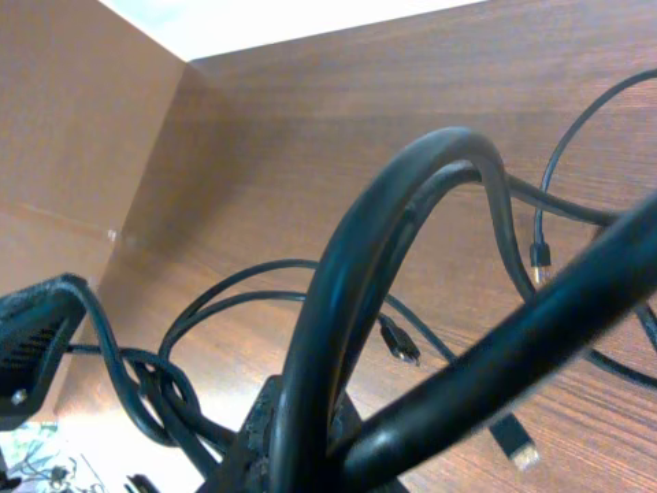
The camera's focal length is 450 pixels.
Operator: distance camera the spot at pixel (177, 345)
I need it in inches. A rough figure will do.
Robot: 28 inches
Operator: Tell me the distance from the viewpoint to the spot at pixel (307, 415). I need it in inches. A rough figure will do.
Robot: 3 inches
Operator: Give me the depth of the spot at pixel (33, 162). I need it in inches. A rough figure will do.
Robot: 31 inches
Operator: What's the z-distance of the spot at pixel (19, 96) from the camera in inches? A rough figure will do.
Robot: 30 inches
